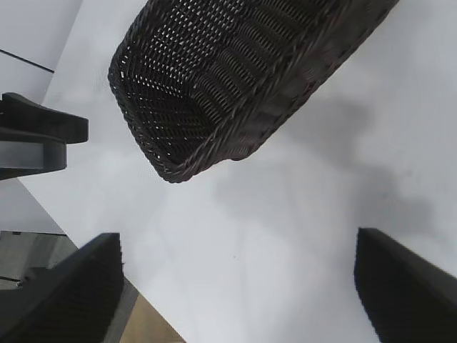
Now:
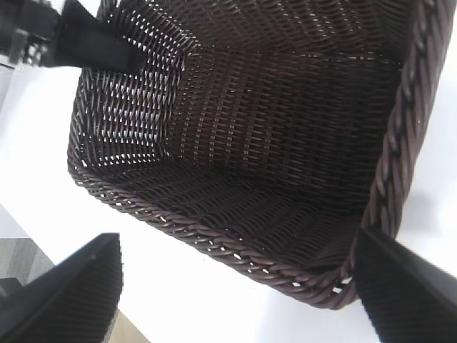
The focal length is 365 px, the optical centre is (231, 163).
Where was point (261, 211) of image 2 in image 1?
moved
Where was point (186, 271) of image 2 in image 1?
[215, 265]
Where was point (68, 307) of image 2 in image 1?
on the gripper
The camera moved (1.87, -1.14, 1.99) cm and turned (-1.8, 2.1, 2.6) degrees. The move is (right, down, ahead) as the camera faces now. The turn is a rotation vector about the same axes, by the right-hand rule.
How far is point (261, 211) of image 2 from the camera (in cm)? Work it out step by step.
Same point in image 1: it moved, so can't triangulate
Estimated depth ≈ 25.8 cm
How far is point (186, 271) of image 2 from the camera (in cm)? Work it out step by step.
Same point in image 1: (215, 265)
Lens distortion: small
Corrected for the turn = (215, 265) rotated by (1.8, -2.1, -2.6) degrees = (206, 254)
Parallax in x = 206 − 186 = 20 px
Pixels from centre = 206 − 231 = -25 px
Depth = (focal length × move right − pixels from centre × move ahead) ÷ parallax = (365 × 1.87 − (-25) × 1.99) ÷ 20 = (682.55 − (-49.75)) ÷ 20 = 732.3 ÷ 20 = 36.6 cm
